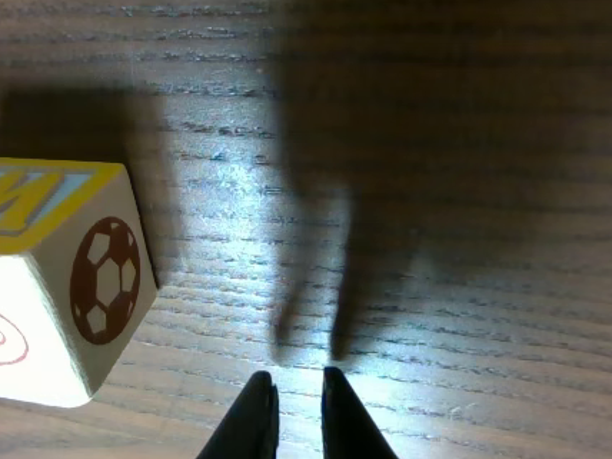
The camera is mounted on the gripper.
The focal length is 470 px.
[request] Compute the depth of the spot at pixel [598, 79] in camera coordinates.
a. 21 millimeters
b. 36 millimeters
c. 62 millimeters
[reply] c.
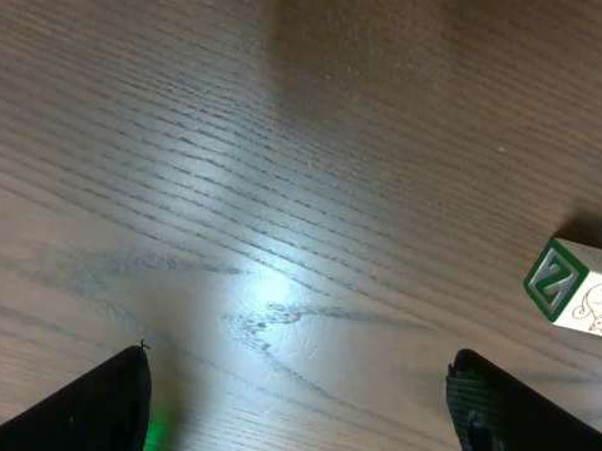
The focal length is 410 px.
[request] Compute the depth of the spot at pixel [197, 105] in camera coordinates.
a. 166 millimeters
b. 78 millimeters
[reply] a.
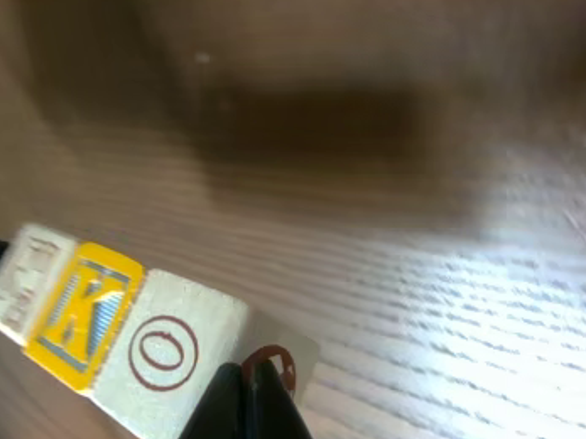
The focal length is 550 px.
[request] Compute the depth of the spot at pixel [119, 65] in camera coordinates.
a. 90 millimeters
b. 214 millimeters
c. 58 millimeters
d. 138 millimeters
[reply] b.
